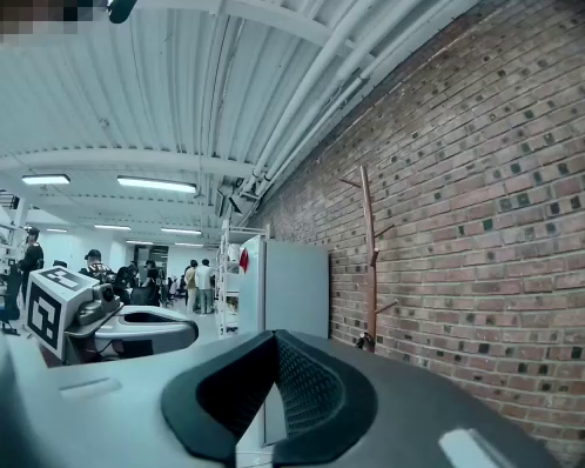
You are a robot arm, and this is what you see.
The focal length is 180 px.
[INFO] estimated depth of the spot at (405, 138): 33 inches
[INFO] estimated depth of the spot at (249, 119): 70 inches
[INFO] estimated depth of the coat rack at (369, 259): 25 inches
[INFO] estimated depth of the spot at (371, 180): 42 inches
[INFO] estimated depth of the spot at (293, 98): 45 inches
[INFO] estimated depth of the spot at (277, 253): 43 inches
